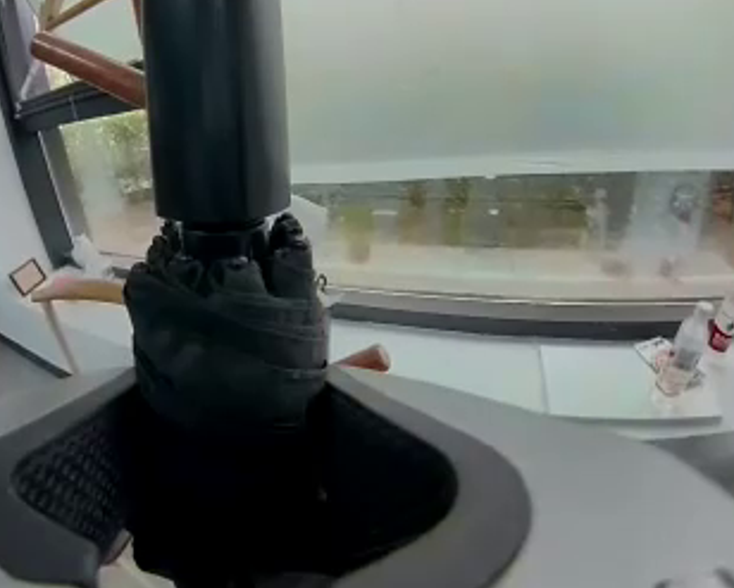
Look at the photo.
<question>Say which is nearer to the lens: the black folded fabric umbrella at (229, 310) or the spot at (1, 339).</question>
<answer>The black folded fabric umbrella at (229, 310).</answer>
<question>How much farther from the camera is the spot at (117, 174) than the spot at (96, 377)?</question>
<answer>96.3 centimeters.</answer>
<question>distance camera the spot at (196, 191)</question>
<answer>7.6 centimeters.</answer>
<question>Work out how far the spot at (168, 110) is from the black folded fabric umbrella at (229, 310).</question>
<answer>5.2 centimeters.</answer>
